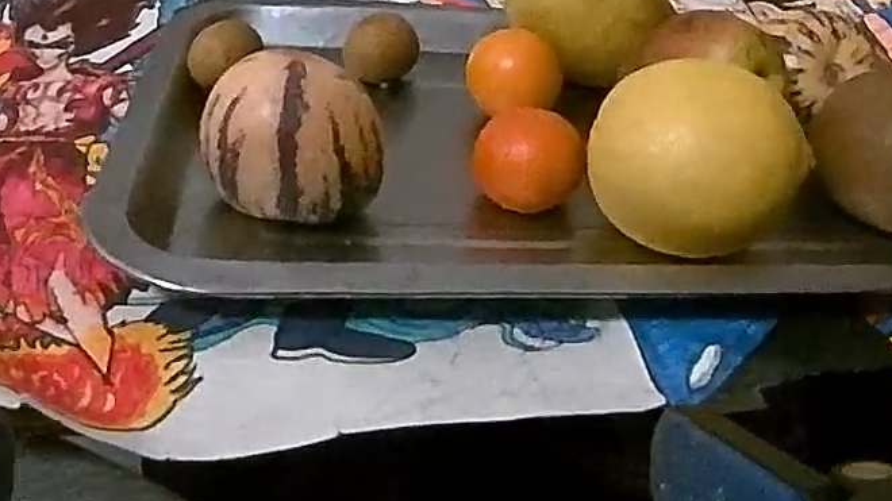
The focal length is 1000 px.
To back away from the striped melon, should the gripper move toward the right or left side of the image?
right
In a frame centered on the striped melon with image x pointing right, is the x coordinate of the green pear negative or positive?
positive
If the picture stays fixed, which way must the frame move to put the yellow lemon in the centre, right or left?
right
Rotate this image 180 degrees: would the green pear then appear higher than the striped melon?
no
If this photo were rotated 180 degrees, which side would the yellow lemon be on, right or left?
left
